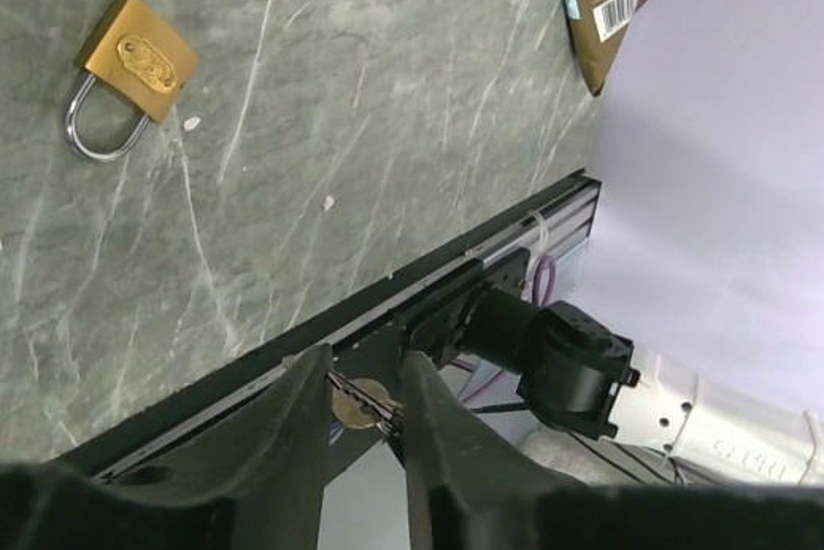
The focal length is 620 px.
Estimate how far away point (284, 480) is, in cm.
9.9
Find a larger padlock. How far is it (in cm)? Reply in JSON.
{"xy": [134, 51], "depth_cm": 21.9}
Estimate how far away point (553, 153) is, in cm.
59.8
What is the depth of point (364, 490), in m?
0.532
